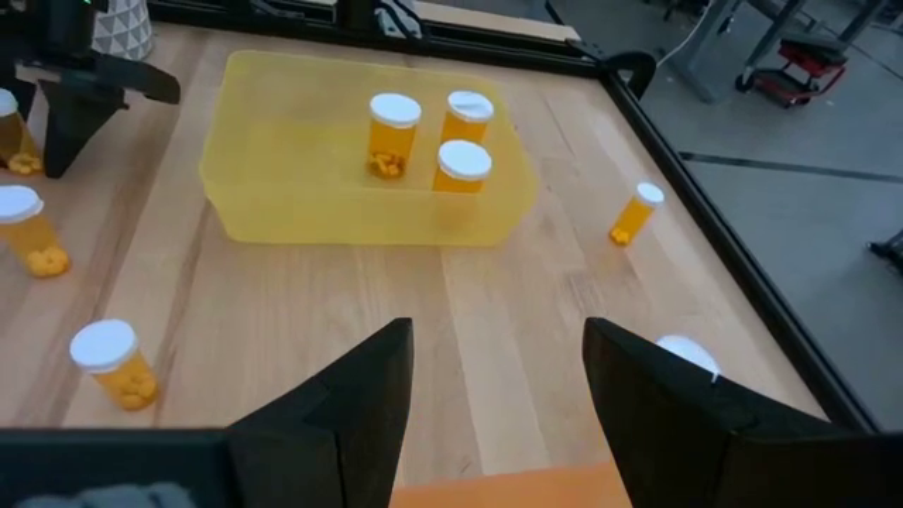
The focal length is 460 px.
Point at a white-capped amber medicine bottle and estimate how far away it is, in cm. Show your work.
Position in the image: (105, 352)
Endpoints: (99, 383), (138, 344)
Size in the image = √((138 - 99)² + (383 - 344)²) = 55 px
Physical size ≈ 2.7 cm
Distance = focal length × physical size / size in the image = 460 × 2.7 / 55 = 22.6 cm
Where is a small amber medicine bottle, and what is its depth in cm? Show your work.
Position in the image: (392, 107)
Endpoints: (393, 178), (396, 94)
Size in the image = √((396 - 393)² + (178 - 94)²) = 84 px
Physical size ≈ 7.7 cm
Distance = focal length × physical size / size in the image = 460 × 7.7 / 84 = 42.2 cm
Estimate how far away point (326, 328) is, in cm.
32.3
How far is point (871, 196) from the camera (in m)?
2.459
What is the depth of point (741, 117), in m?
2.780
